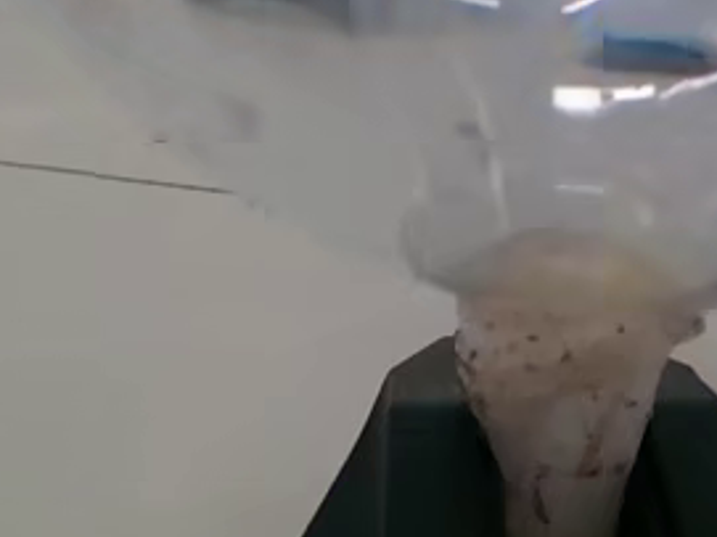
Prompt: The point at 556,514 — depth? A rough figure will do. Tell me briefly.
Response: Somewhere near 7 cm.

Prompt: Give me the direct distance from the point at 556,514 to the point at 702,469. A rough figure will do. Answer in a sentence.
Response: I get 1 cm.

Prompt: Report the depth value at the point at 702,469. A rough figure will do. Answer in a sentence.
Response: The depth is 7 cm.

Prompt: The point at 683,437: more than 18 cm from the lens or not? Answer yes or no.
Response: No

Prompt: What's the range from the camera to the point at 641,451? A rough figure will do. Answer in a sentence.
Response: The point at 641,451 sits about 7 cm away.

Prompt: How long would a straight line from the point at 641,451 to the point at 670,305 be? A rough figure will do. Tell me briefly.
Response: About 1 cm.

